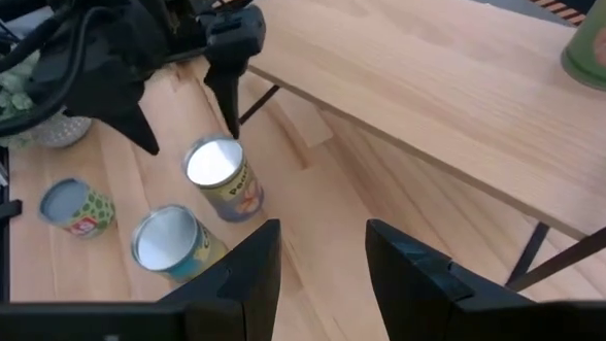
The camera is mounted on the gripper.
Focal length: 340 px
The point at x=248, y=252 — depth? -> about 0.078 m
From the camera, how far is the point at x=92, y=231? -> about 0.433 m
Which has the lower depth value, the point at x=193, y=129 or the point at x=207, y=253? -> the point at x=207, y=253
